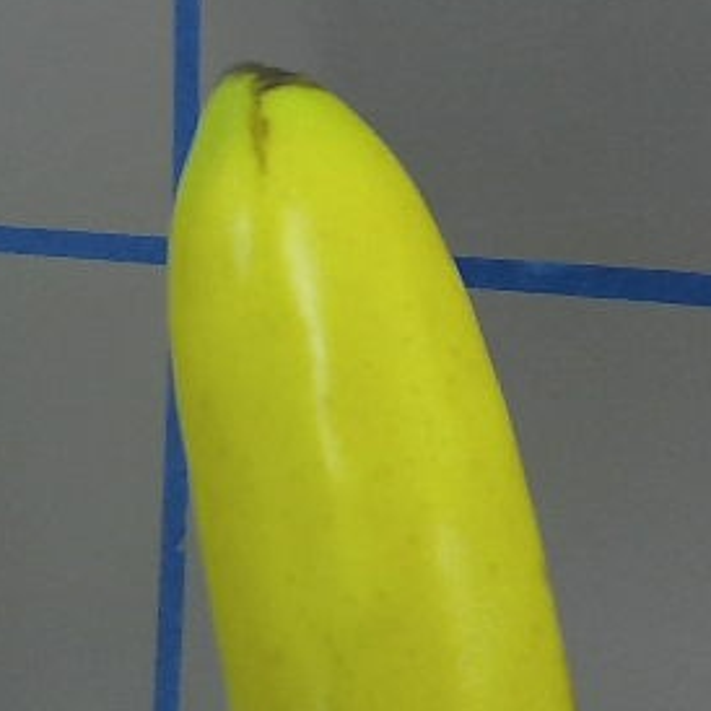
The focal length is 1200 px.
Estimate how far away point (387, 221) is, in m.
0.150
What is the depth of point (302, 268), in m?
0.142
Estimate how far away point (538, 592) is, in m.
0.145
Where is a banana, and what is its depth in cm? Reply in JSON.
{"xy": [400, 699], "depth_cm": 13.2}
